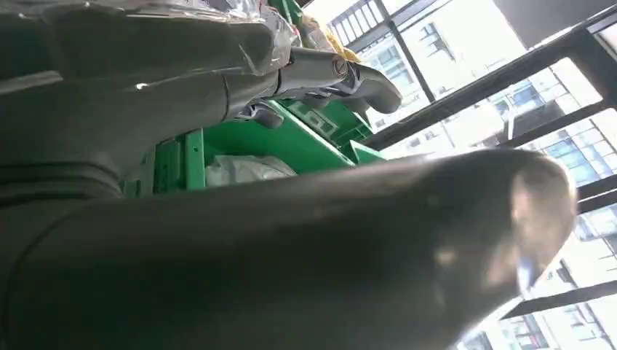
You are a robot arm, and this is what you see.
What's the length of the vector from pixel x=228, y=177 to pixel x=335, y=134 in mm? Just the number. 548
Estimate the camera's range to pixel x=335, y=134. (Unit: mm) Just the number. 854
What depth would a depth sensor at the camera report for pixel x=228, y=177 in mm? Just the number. 343
